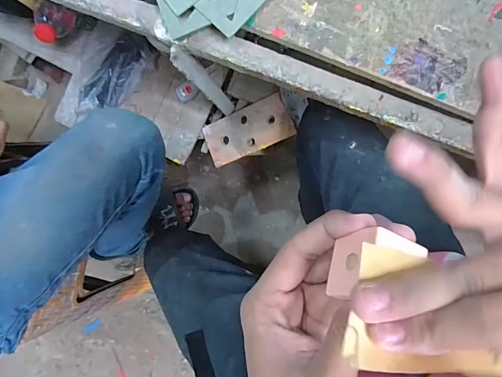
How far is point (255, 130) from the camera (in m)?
0.718
